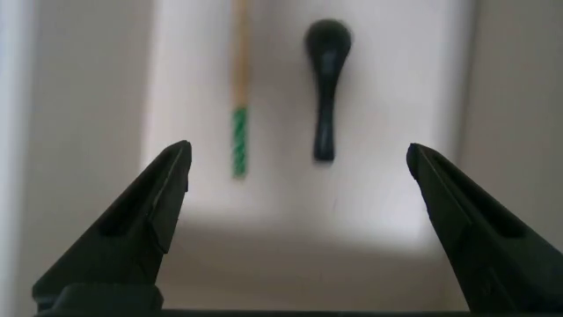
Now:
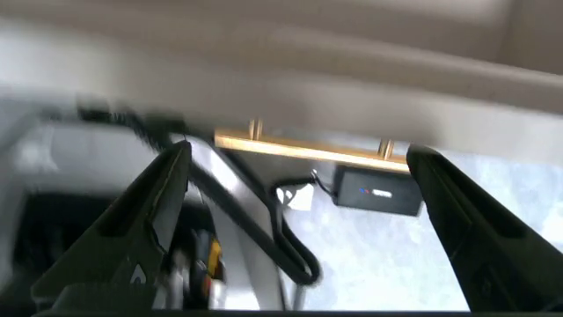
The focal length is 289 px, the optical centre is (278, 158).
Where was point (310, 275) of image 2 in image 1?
out of view
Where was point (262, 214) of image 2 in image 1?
out of view
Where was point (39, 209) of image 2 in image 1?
out of view
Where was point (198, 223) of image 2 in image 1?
out of view
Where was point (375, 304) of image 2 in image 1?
out of view
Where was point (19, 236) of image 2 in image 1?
out of view
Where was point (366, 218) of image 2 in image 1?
out of view
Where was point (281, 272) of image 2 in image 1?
out of view
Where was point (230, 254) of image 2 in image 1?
out of view
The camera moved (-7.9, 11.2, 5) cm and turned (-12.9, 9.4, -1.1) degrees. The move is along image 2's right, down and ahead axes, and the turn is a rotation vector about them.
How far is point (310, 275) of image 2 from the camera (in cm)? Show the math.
Match in image 1: out of view, so can't triangulate
Estimated depth ≈ 49.8 cm
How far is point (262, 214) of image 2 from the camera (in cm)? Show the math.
Match in image 1: out of view, so can't triangulate
Estimated depth ≈ 46.1 cm
